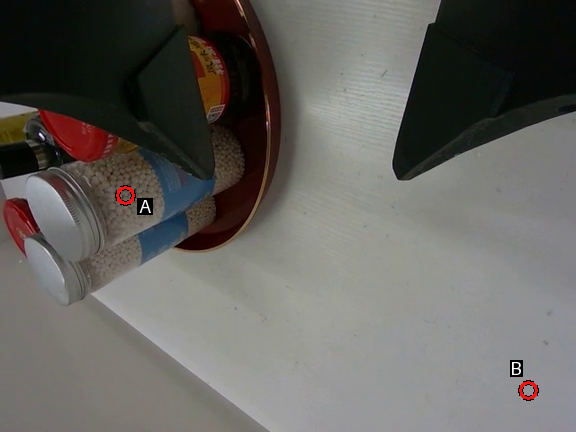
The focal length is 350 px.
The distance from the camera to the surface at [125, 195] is 21.7 centimetres.
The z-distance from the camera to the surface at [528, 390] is 24.9 centimetres.
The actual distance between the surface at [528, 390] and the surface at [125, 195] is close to 30.7 centimetres.
